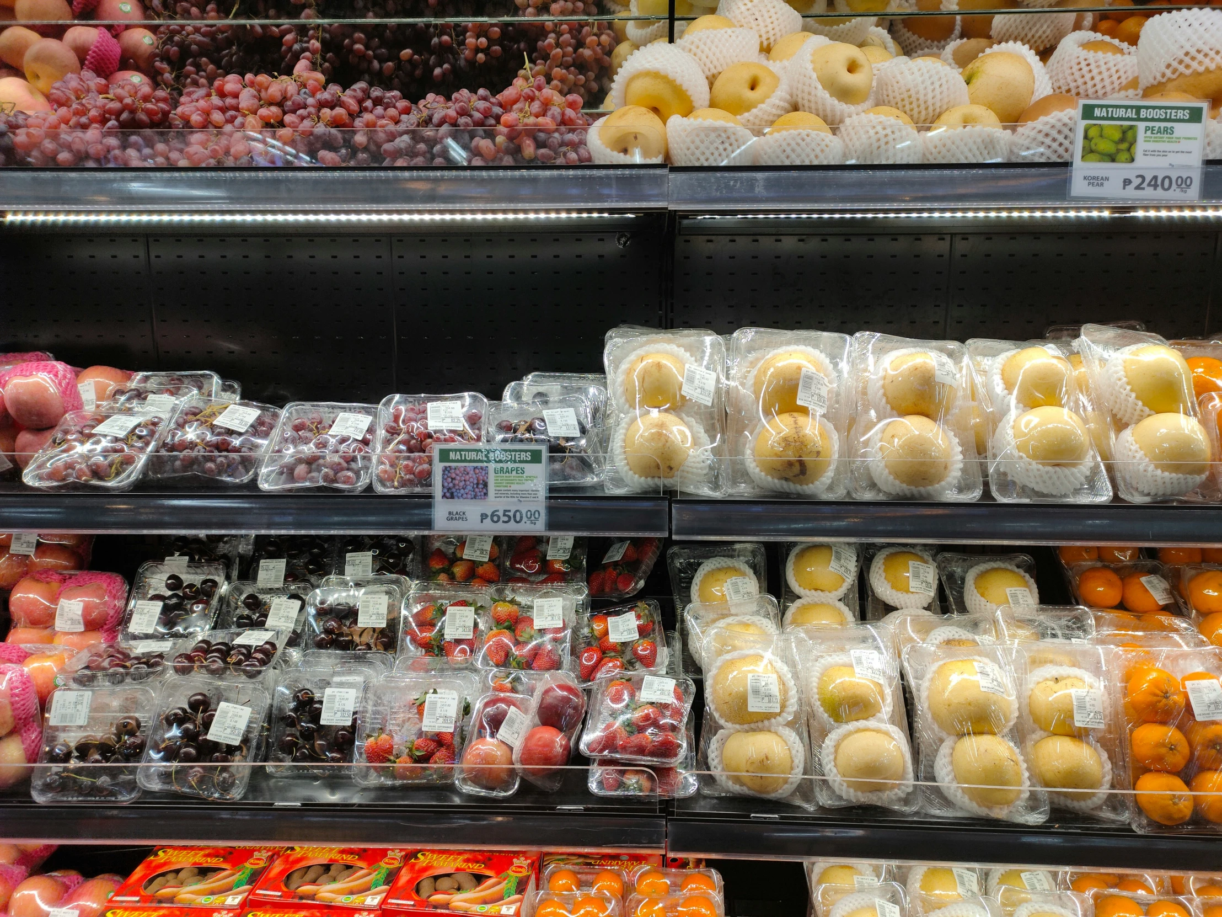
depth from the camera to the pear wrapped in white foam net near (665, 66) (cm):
121.5
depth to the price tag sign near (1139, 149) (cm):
108.1
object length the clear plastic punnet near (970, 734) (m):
0.202
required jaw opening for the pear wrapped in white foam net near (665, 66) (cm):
10.1
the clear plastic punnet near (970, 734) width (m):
0.116
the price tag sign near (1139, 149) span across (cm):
13.5
